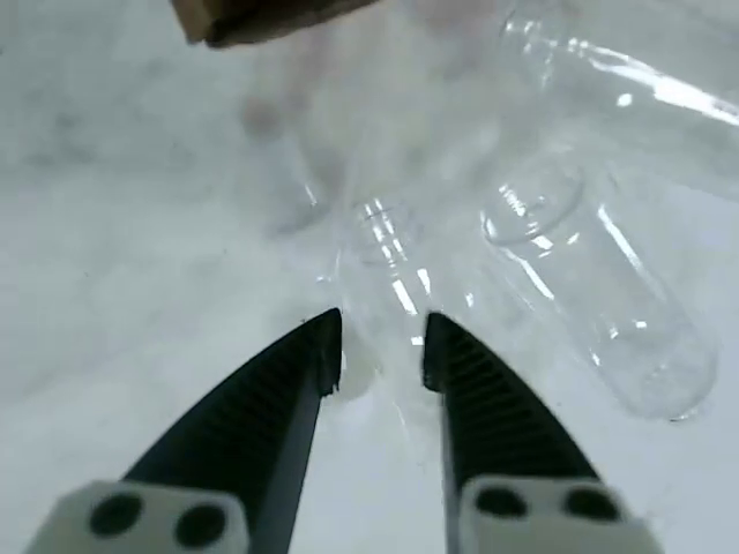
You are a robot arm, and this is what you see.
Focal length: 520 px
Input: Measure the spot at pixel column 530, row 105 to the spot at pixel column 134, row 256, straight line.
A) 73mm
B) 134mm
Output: B
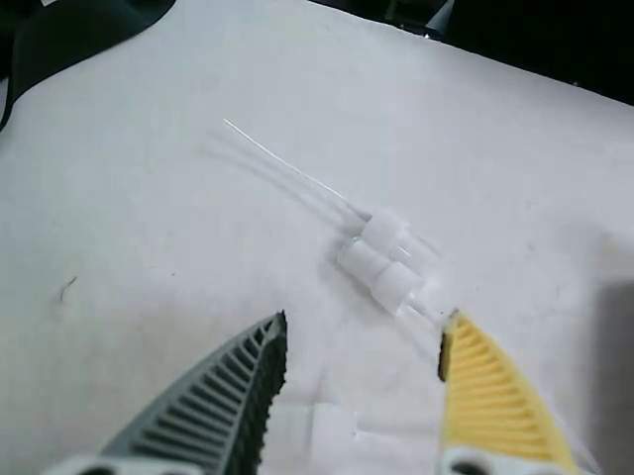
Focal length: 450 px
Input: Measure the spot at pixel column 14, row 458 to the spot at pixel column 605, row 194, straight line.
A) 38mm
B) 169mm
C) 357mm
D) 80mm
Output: C
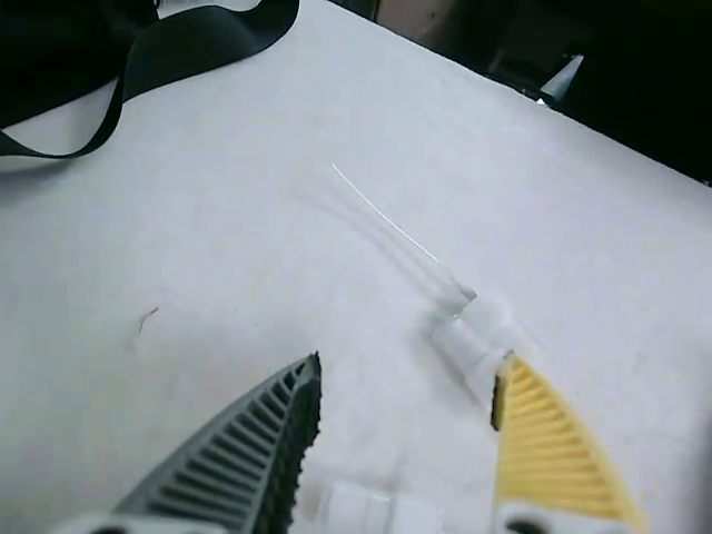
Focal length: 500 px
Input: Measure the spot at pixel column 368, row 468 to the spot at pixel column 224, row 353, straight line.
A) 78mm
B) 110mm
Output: A
